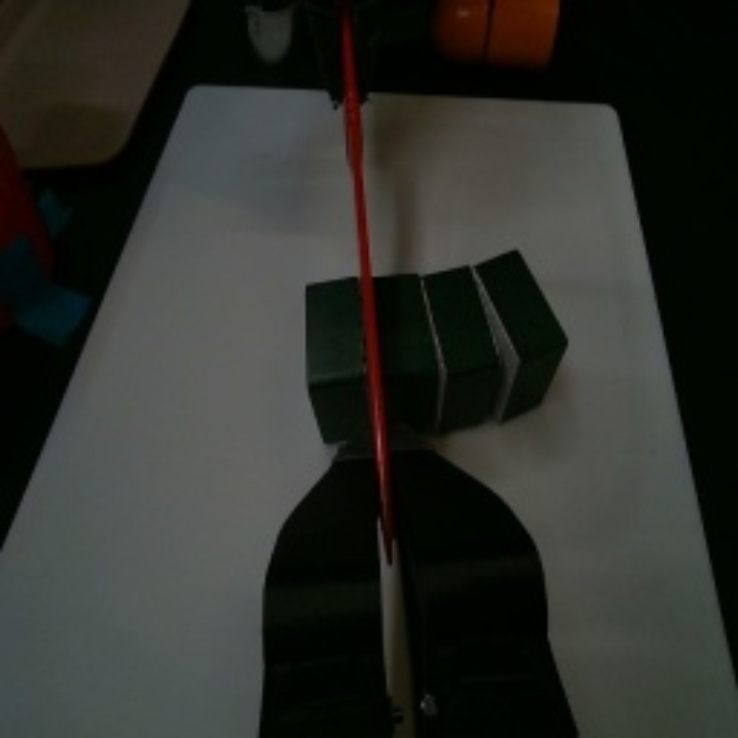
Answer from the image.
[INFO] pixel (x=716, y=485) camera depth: 17.1 cm
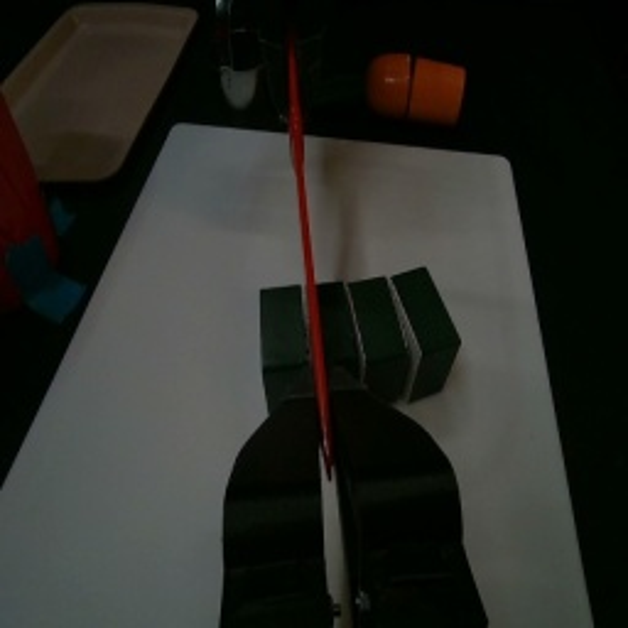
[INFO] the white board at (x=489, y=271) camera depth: 23.3 cm
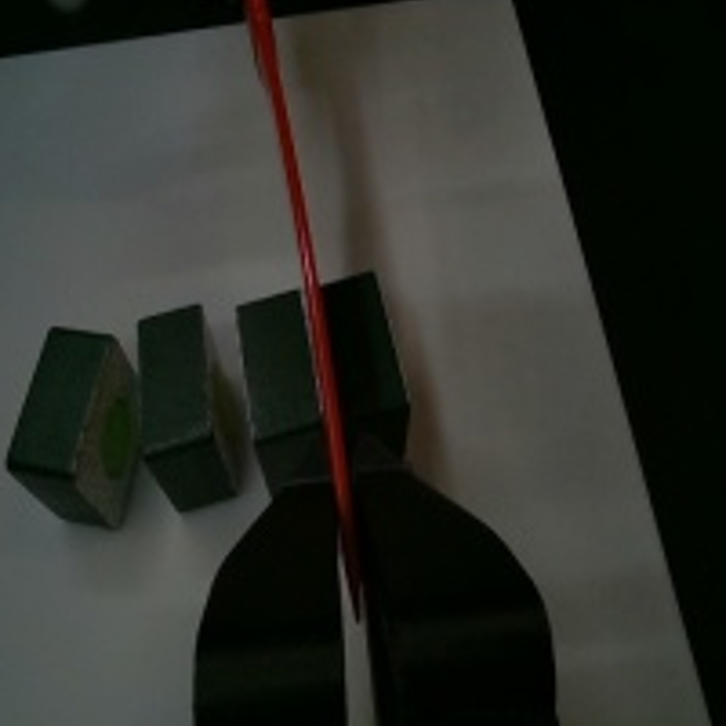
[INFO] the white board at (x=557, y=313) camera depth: 20.3 cm
